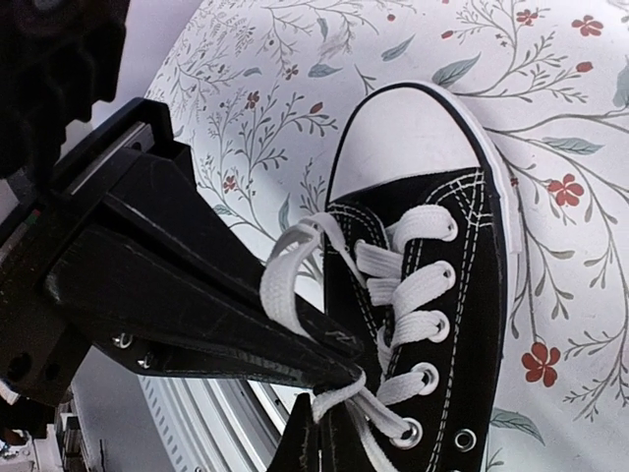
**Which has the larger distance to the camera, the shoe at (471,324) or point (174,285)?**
shoe at (471,324)

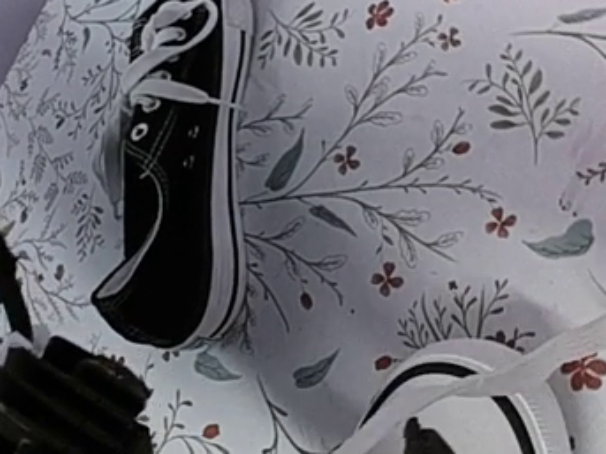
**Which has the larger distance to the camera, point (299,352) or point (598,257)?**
point (299,352)

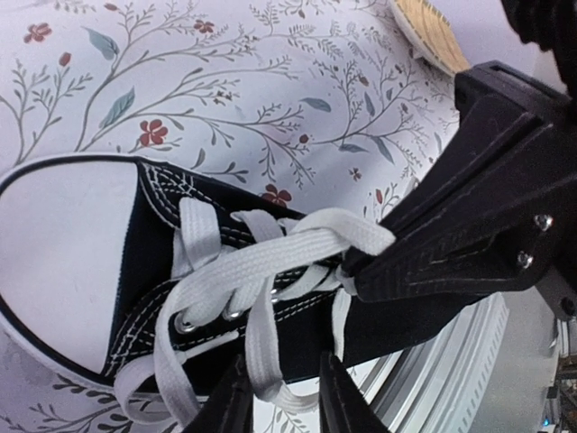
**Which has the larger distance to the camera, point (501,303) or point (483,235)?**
point (501,303)

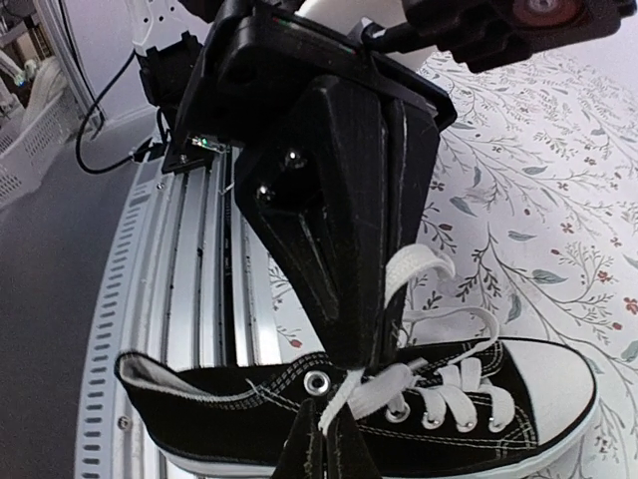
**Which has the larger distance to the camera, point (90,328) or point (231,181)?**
point (231,181)

